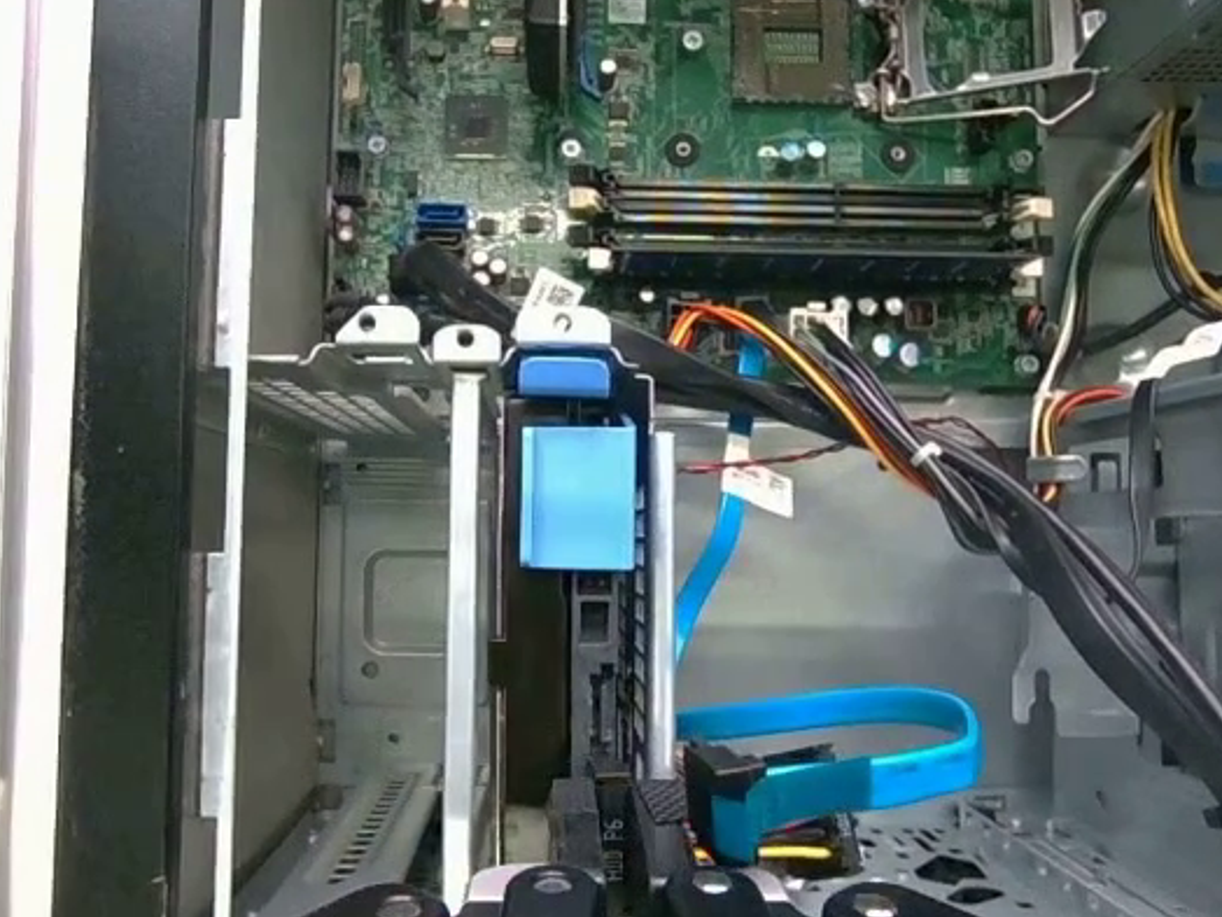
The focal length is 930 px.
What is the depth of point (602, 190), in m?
0.304
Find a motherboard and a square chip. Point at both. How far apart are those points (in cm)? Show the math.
Motherboard: pixel (605, 92), depth ≈ 32.0 cm
Square chip: pixel (476, 117), depth ≈ 31.8 cm
Offset in the image plane ≈ 4.5 cm
Depth offset = 32.0 - 31.8 = 0.2 cm
Total distance = sqrt(offset in the image plane^2 + depth offset^2) = sqrt(4.5^2 + 0.2^2) = 4.5 cm
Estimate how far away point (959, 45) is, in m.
0.322
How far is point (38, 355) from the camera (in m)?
0.330
